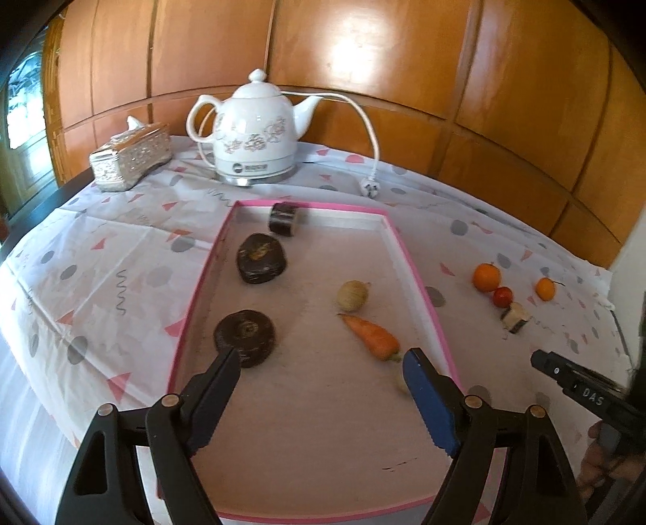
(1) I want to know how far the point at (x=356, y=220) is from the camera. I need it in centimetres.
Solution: 30.1 centimetres
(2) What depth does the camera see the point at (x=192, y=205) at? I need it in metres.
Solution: 0.312 metres
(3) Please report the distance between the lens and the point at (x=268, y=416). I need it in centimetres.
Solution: 14.3 centimetres
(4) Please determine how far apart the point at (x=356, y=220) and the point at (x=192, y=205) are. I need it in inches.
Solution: 9.1 inches
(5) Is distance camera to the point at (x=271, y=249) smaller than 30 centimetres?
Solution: yep
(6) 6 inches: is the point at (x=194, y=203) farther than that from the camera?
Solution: yep
